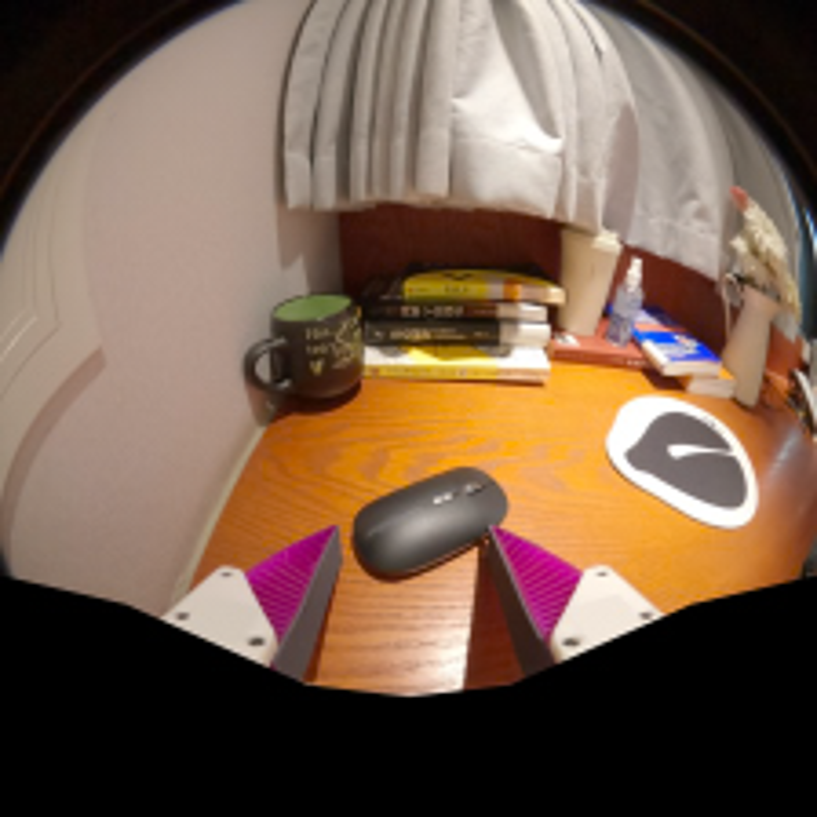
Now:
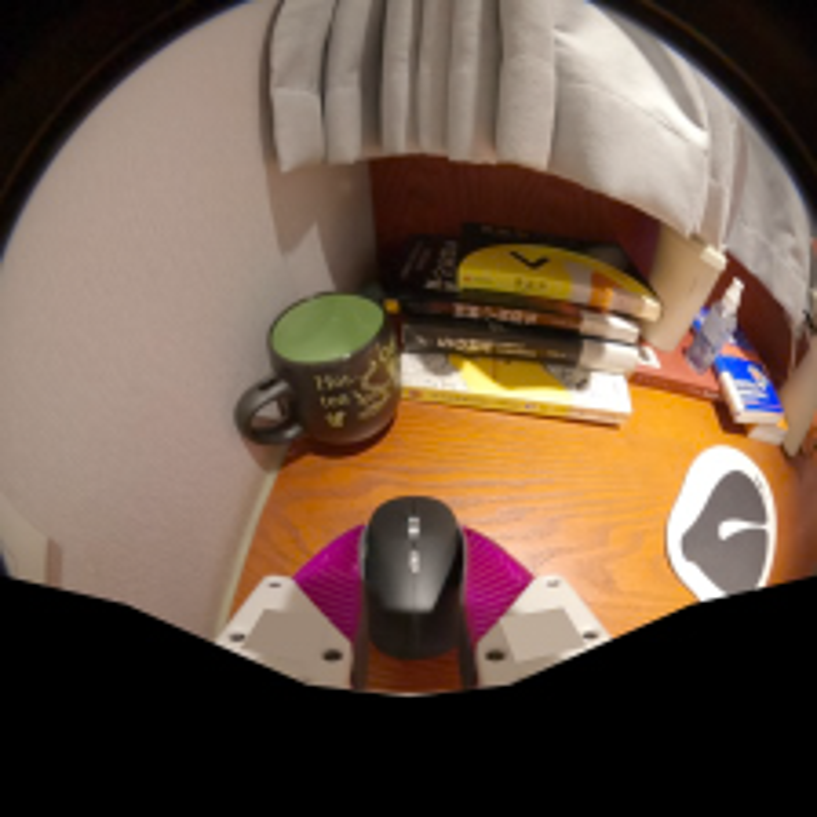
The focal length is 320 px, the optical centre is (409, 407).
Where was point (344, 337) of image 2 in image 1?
[324, 310]
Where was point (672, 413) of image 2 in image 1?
[597, 377]
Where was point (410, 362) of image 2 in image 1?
[371, 351]
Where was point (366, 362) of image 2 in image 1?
[340, 323]
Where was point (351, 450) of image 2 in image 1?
[327, 406]
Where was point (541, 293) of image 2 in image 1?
[466, 295]
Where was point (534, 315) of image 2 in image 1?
[461, 308]
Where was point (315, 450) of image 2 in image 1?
[299, 409]
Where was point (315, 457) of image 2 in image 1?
[299, 415]
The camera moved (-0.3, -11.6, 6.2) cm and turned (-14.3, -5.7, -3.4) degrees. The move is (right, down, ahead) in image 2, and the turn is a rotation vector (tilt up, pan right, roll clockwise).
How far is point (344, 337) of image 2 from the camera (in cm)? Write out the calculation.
In image 1: (324, 310)
Lens distortion: small
Corrected for the turn = (324, 310) rotated by (14.3, 5.7, 3.4) degrees = (358, 212)
Disparity in y = 212 - 337 = -125 px
Pixels from centre = 212 - 407 = -195 px
Depth = (focal length × move down - pixels from centre × move ahead) / disparity = (320 × (-11.6) - (-195) × 6.2) / (-125) = (-3712 - (-1209)) / (-125) = -2503 / (-125) = 20.0 cm
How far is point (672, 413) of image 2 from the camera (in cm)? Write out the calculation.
In image 1: (597, 377)
Lens distortion: too large to triangulate
Estimated depth ≈ 25.7 cm
